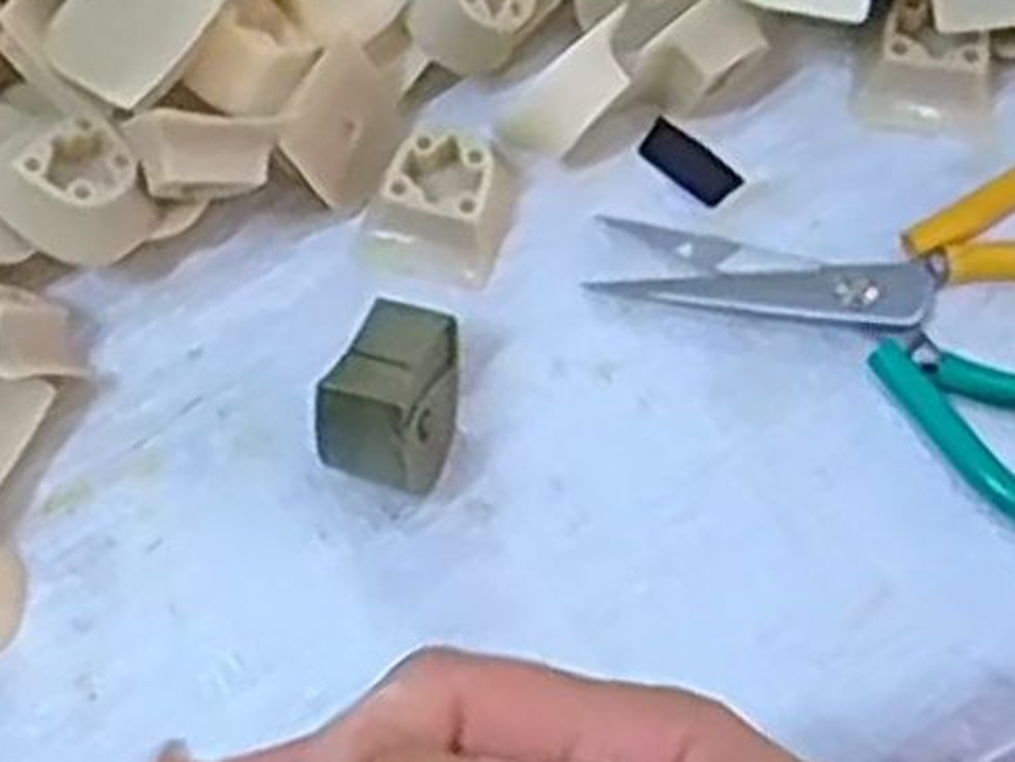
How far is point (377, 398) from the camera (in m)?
0.43
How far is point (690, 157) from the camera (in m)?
0.49
